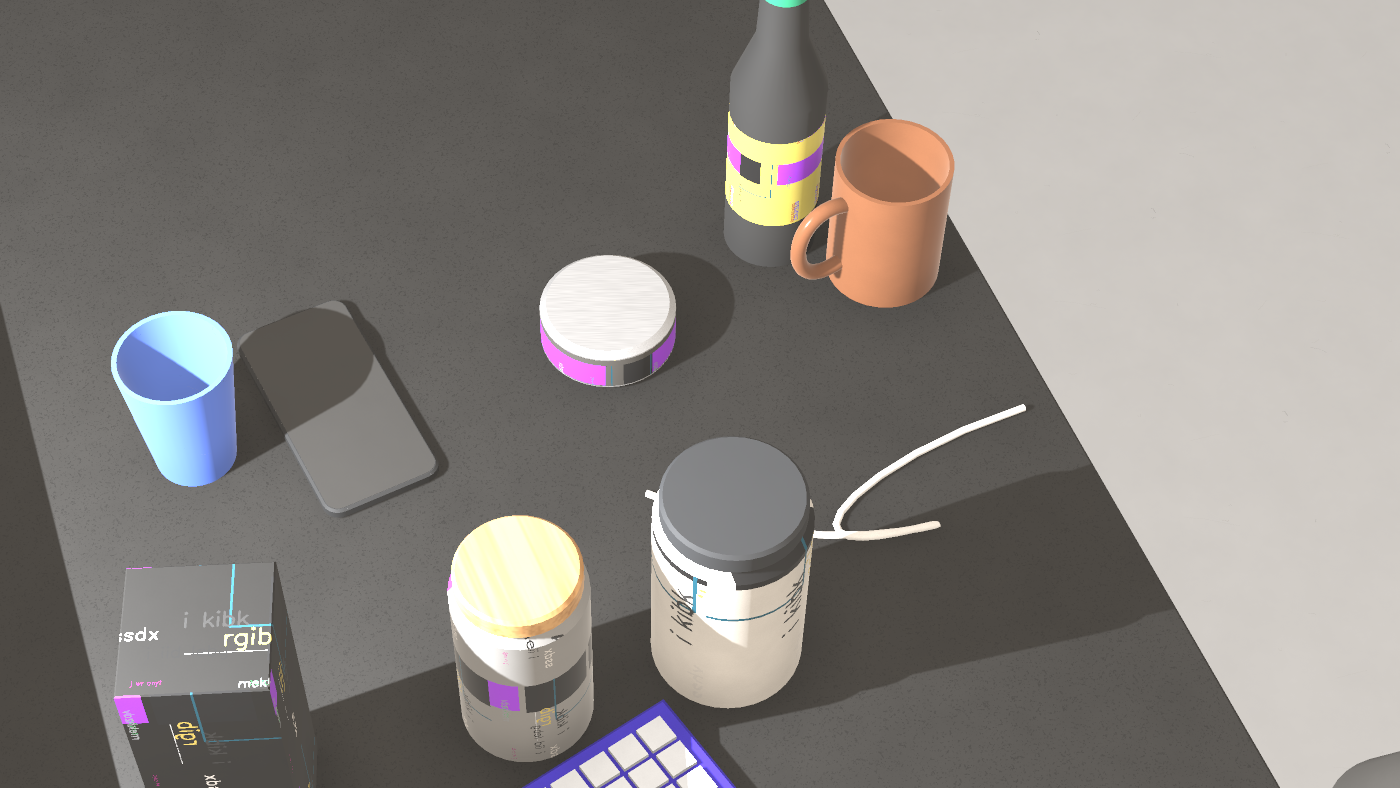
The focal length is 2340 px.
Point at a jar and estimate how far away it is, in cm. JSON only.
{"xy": [730, 571], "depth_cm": 120.6}
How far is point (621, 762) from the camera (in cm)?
127.7
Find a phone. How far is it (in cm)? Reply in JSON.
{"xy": [337, 408], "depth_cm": 143.0}
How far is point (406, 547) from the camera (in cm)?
138.0
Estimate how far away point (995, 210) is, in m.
2.574
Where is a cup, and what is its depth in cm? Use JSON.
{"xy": [176, 372], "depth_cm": 139.4}
